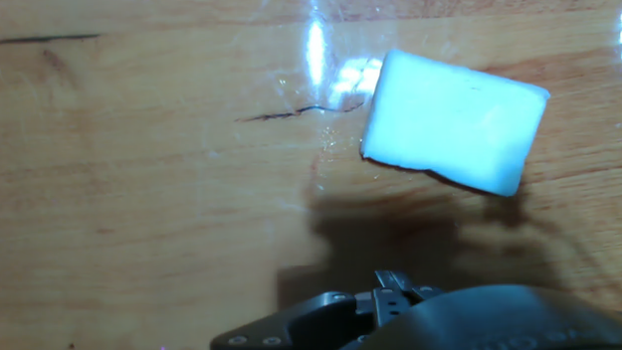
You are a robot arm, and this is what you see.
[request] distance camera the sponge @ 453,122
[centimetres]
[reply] approximately 26.2 cm
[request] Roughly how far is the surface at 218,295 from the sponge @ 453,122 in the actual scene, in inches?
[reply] approximately 7.5 in
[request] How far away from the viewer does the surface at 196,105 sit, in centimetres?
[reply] approximately 29.5 cm
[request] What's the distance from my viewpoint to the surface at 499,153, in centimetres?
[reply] approximately 26.4 cm
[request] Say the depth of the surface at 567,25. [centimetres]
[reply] approximately 28.0 cm
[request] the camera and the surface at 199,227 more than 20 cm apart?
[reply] yes
